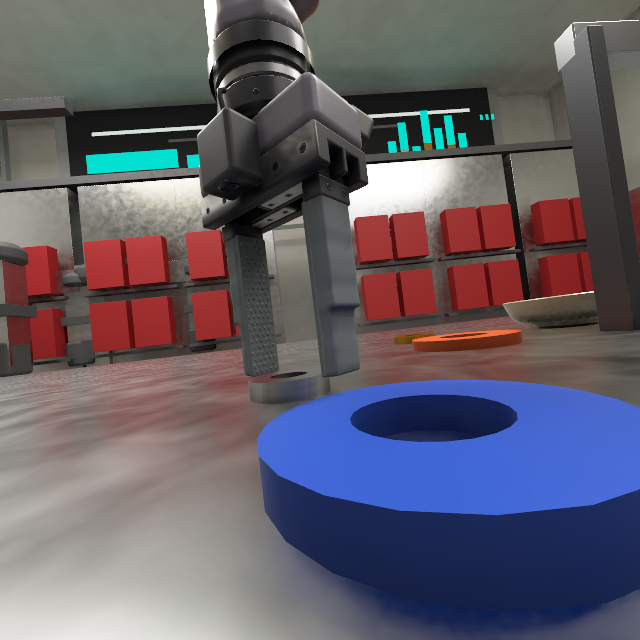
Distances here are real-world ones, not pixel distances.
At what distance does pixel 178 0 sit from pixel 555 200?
4328 mm

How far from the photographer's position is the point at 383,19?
3.432 metres

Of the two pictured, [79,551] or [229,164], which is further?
[229,164]

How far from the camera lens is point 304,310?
14.821ft

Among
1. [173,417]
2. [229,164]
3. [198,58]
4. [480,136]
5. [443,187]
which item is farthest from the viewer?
[480,136]

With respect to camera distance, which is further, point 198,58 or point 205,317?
point 198,58

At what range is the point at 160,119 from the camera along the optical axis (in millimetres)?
4279

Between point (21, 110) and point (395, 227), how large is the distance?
300.6 centimetres

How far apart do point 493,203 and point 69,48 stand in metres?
4.935

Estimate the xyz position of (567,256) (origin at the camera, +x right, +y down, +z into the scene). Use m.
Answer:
(2.646, -0.679, 3.296)

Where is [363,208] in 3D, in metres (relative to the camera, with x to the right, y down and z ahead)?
(0.470, -1.205, 3.331)

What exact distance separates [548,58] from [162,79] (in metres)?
5.171

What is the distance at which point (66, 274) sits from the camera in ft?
9.821

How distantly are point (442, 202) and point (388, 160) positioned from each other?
75.0 centimetres

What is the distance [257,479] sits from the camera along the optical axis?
9.0 cm

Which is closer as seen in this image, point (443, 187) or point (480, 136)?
point (443, 187)

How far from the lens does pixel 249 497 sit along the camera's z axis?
80 millimetres

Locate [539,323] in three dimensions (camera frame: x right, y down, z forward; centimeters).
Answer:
(36.0, 0.6, 50.6)

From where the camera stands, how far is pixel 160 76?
3816 mm

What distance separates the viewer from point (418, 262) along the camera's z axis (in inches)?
127.65

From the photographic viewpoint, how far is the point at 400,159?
132.77 inches

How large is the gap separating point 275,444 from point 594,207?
1.546ft

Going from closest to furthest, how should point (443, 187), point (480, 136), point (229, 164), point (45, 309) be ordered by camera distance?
point (229, 164) → point (45, 309) → point (443, 187) → point (480, 136)
